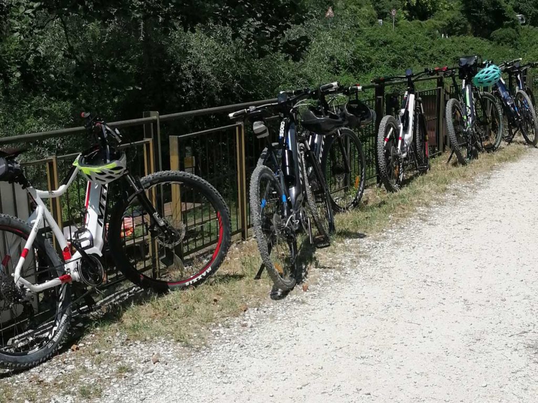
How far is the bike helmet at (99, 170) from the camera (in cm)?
475.0
